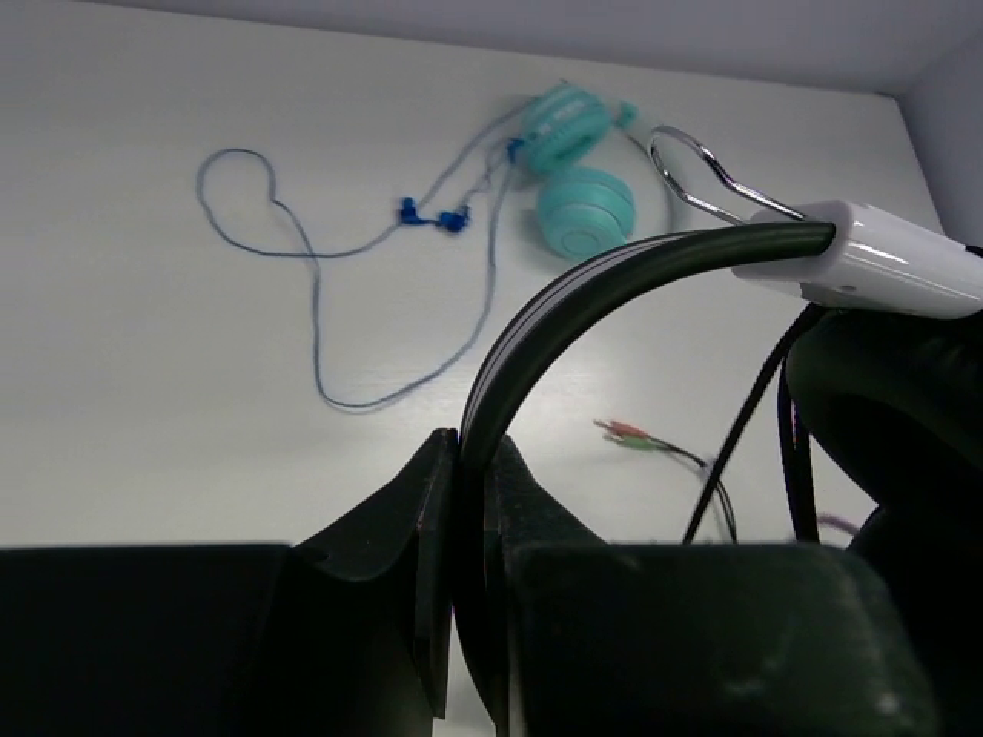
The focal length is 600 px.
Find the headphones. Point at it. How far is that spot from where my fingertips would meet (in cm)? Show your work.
Where the fingertips would meet: pixel (472, 442), depth: about 14.9 cm
Headphones: pixel (585, 206), depth: about 49.8 cm
Forward = object depth - fingertip depth = 49.8 - 14.9 = 34.9 cm
Right of the fingertips: about 8.0 cm
Down from the fingertips: about -15.8 cm
Straight-line distance = sqrt(forward^2 + right^2 + down^2) = sqrt(34.9^2 + 8.0^2 + (-15.8)^2) = 39.1 cm
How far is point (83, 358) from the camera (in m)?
0.421
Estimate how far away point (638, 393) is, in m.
0.540
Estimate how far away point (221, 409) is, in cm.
43.8
